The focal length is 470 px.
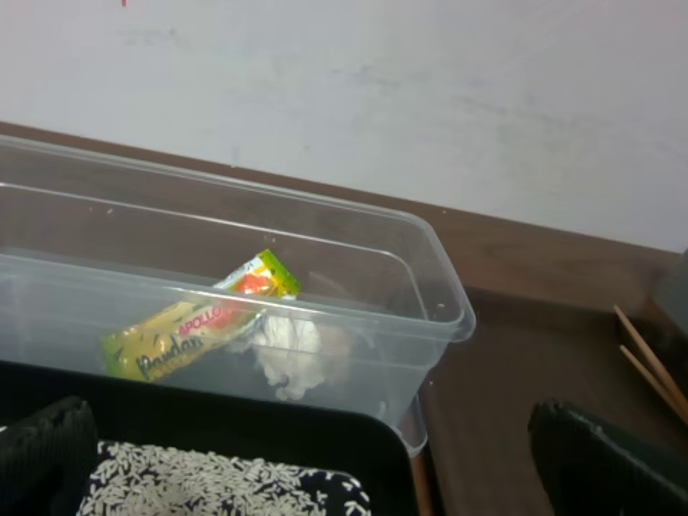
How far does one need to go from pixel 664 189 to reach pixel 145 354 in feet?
2.275

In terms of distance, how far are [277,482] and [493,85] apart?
50.0 centimetres

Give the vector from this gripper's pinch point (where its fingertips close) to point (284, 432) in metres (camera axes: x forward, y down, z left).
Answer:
(0.154, 0.060, 0.025)

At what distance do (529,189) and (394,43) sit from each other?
0.266 meters

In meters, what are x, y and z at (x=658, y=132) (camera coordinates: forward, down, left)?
(0.612, -0.159, -0.397)

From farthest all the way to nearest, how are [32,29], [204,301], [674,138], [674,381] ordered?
[674,138] > [32,29] > [674,381] > [204,301]

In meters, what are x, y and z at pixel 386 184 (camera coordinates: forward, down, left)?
(0.618, -0.097, -0.054)

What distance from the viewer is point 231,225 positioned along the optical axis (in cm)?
33.2

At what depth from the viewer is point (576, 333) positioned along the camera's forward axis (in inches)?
17.74

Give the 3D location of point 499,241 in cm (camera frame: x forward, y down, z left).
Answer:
(58.9, -2.0, -19.1)

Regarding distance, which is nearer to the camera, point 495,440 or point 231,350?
point 231,350

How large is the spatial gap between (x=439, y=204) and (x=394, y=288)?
0.320 metres

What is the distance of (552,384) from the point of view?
377mm

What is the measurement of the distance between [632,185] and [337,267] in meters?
0.500

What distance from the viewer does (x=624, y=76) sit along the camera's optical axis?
0.572m

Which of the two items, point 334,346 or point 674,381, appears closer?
point 334,346

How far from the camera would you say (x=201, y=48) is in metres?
0.516

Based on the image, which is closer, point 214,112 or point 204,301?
point 204,301

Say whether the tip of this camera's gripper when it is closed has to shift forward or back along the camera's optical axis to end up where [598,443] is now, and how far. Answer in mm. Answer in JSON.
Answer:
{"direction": "back", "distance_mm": 19}

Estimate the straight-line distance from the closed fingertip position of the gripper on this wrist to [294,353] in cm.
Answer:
14.5

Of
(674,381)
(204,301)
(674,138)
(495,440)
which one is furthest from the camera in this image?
(674,138)

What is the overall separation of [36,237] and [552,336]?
437mm

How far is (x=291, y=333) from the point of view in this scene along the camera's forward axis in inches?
9.08

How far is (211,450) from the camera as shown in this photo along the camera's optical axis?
25.0cm

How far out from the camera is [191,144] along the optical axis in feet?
1.875

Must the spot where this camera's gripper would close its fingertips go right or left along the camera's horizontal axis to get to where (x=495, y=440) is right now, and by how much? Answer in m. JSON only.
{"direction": "right", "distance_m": 0.107}

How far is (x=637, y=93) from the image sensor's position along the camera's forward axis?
58.3 cm
